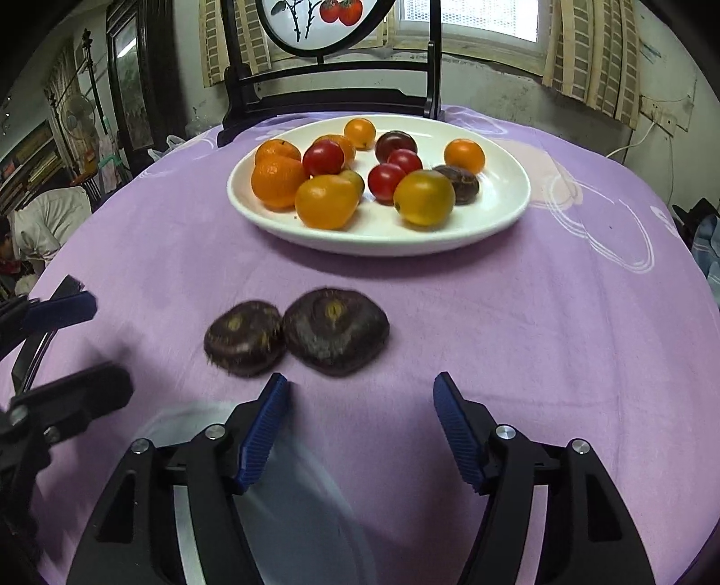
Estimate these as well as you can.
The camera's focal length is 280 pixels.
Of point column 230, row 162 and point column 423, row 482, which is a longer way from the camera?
Measured from the camera, the farther of point column 230, row 162 and point column 423, row 482 is point column 230, row 162.
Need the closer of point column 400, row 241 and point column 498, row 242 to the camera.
Between point column 498, row 242 and point column 400, row 241, the nearer to the camera turns out to be point column 400, row 241.
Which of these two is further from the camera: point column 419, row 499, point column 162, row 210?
For point column 419, row 499 versus point column 162, row 210, the deeper object is point column 162, row 210.
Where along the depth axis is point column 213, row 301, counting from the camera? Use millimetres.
The distance from the camera to point column 213, row 301 is 158 mm.
